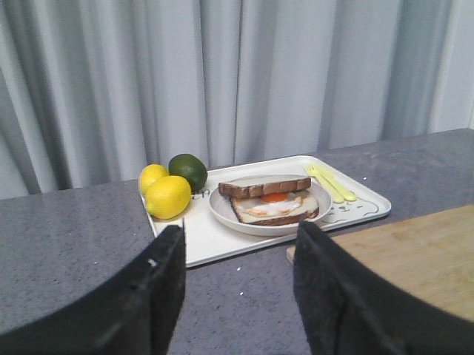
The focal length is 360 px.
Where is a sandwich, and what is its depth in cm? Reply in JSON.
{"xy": [270, 200], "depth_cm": 56.5}
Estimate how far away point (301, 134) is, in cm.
86.1
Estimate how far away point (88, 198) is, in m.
0.666
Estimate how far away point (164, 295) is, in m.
0.090
